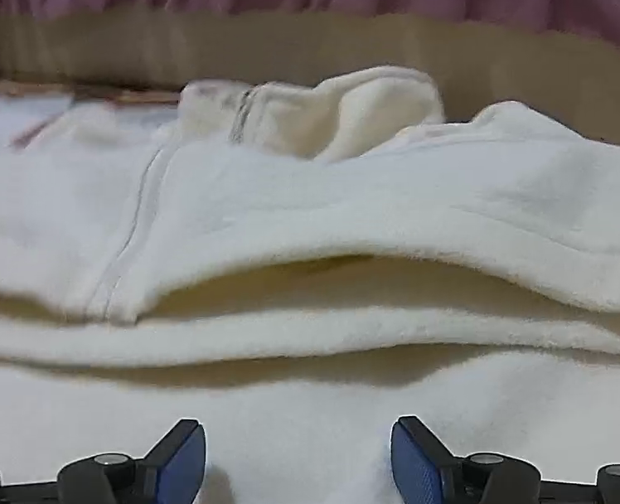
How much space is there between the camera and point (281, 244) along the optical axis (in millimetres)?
176

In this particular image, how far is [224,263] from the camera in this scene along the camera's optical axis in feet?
0.59

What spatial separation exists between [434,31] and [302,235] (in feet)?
0.91

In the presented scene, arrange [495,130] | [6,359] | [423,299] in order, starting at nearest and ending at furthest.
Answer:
[423,299], [6,359], [495,130]

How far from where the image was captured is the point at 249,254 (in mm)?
178

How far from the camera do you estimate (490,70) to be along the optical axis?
0.39 metres

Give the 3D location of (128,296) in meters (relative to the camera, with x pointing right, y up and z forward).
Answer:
(-0.057, -0.014, 0.191)

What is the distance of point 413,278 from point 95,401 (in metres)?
0.10

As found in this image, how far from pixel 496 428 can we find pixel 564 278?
0.145ft

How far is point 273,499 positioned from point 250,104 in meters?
0.25

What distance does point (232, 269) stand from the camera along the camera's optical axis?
0.591ft

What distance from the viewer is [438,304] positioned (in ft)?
0.55

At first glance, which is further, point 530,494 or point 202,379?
point 202,379

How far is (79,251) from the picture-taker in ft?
0.70

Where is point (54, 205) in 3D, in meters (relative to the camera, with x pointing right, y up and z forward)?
(-0.104, 0.020, 0.238)

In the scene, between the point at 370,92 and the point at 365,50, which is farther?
the point at 365,50

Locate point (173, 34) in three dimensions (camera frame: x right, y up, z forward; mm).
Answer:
(-126, 205, 548)

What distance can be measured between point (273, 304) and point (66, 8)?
498 millimetres

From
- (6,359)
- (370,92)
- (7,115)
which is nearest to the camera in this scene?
(6,359)

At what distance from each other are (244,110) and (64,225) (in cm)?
15.5

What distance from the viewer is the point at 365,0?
0.41 metres

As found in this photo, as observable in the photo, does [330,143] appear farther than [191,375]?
Yes

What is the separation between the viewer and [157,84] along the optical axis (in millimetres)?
603
